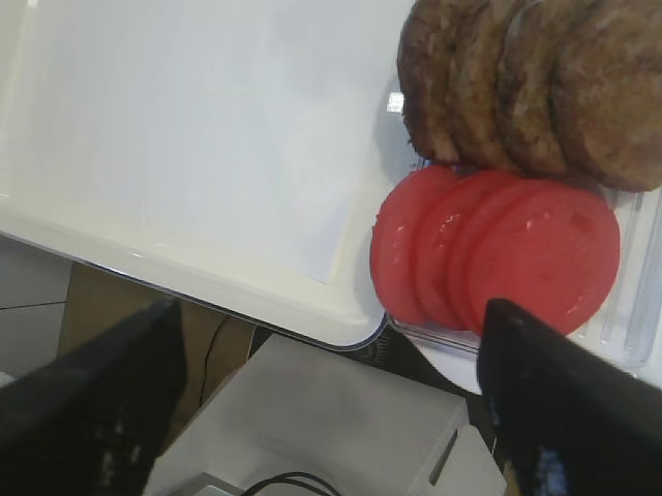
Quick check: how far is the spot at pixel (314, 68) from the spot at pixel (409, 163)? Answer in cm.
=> around 8.7 cm
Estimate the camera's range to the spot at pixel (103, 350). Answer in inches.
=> around 3.5 in
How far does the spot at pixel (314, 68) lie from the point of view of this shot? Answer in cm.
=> around 32.0 cm
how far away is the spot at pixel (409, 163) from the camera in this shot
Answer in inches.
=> around 11.8 in
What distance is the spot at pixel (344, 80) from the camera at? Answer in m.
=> around 0.314 m
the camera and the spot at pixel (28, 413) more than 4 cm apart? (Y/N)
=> Y
